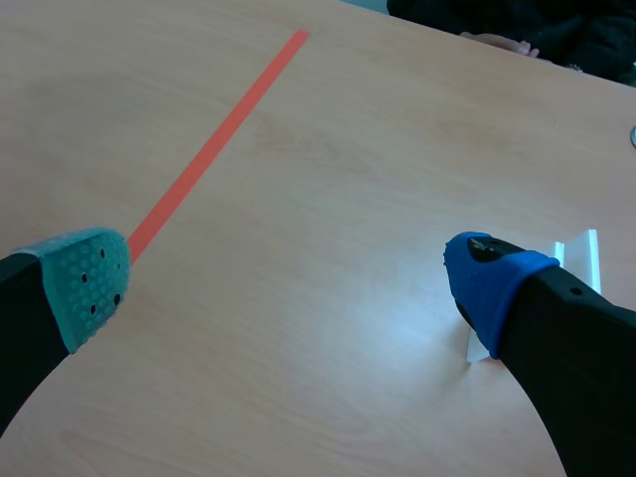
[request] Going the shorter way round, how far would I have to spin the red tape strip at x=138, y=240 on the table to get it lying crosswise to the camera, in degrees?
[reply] 66
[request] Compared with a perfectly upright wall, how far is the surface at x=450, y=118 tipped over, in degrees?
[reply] 90
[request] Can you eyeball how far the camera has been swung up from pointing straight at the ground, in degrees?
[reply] 29
